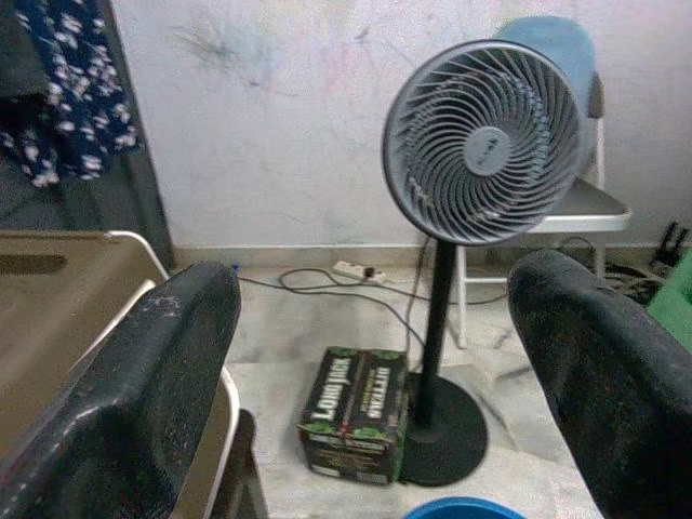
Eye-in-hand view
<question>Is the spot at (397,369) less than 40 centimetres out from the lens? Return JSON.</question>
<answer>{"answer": false}</answer>
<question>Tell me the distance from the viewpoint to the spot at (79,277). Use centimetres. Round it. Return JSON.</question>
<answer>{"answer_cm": 29}</answer>
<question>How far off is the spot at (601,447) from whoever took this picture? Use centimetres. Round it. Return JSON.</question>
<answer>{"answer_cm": 7}</answer>
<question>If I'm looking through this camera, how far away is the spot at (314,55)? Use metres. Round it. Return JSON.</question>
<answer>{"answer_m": 1.23}</answer>
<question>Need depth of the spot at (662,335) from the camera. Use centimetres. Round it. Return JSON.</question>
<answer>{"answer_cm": 6}</answer>
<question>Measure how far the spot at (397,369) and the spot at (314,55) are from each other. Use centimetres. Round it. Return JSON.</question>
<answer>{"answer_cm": 88}</answer>
